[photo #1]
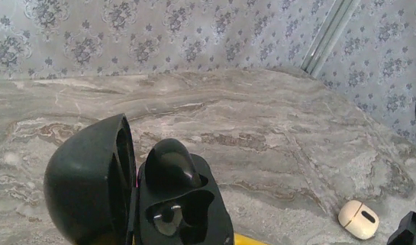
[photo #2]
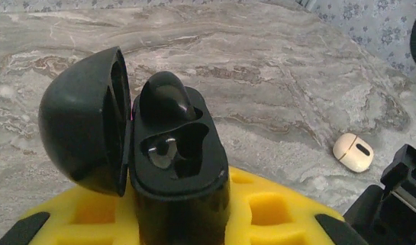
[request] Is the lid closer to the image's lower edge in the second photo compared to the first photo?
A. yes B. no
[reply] B
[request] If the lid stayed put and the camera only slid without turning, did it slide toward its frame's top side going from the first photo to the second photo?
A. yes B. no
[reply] B
